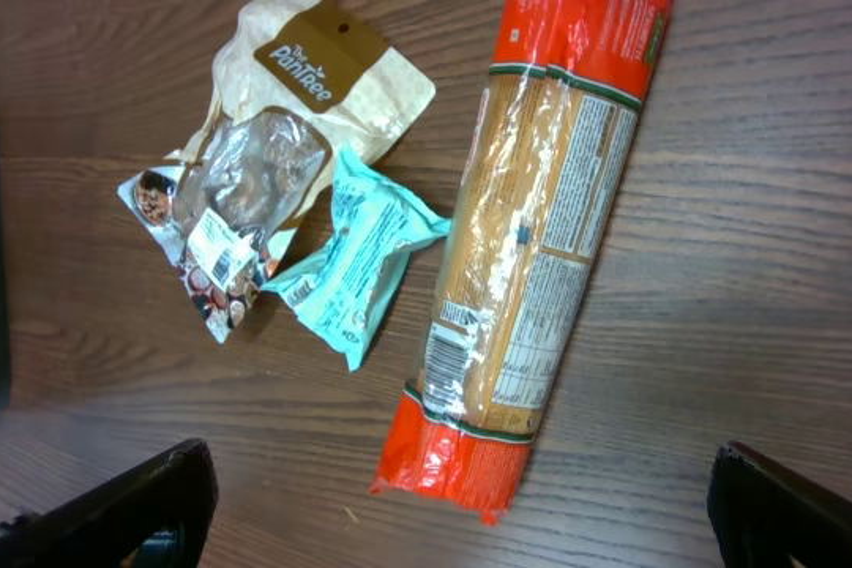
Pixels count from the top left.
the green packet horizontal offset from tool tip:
7.8 cm to the left
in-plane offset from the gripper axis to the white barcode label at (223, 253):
16.7 cm to the left; 5.9 cm down
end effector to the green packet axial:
21.5 cm
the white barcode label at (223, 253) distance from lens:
35.7 cm
